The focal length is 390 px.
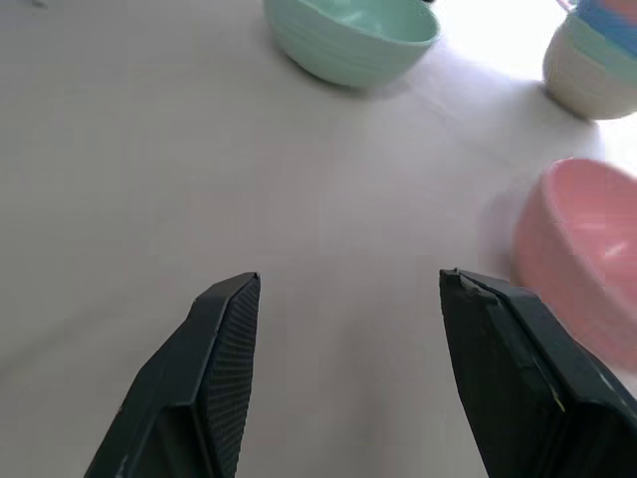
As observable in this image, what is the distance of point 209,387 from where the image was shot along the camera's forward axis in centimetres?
6.2

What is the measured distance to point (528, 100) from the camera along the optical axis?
410mm

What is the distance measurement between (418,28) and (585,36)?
0.647 feet

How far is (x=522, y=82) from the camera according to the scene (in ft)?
1.428

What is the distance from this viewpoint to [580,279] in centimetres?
17.6

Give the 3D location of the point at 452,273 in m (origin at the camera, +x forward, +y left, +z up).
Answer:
(0.098, -0.035, -0.008)

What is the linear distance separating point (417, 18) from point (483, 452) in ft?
1.023

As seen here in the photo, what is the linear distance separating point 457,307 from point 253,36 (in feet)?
0.900

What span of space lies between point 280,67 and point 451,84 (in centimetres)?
17.9

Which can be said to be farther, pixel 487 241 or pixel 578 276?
pixel 487 241

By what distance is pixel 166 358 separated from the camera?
0.065 metres

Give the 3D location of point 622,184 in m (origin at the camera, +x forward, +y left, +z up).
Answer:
(0.244, -0.194, 0.035)

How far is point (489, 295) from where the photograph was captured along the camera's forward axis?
0.252 feet

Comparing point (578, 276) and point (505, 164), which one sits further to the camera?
point (505, 164)

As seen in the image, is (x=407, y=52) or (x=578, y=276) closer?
(x=578, y=276)

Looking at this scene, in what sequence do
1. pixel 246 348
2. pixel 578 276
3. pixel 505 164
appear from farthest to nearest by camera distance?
pixel 505 164, pixel 578 276, pixel 246 348

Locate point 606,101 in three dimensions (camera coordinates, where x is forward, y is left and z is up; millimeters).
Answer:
(395, -299, 142)

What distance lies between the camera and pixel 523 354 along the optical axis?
0.063m

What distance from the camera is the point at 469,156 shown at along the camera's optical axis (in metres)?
0.297

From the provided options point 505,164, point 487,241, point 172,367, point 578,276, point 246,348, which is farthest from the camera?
point 505,164

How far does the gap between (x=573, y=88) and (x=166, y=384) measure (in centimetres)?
48.7

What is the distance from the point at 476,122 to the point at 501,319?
0.309 metres

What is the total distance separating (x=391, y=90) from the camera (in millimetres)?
319
